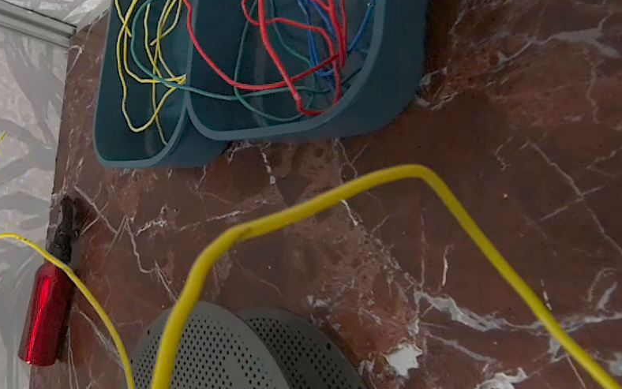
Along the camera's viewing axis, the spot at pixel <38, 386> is 64.6cm out.
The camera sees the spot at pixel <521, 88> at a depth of 32.2cm.
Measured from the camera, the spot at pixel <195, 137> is 42.2cm away.
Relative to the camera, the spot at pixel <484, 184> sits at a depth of 32.7cm.
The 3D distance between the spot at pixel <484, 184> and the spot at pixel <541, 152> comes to 2.9cm.
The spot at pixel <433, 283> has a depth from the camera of 33.7cm.
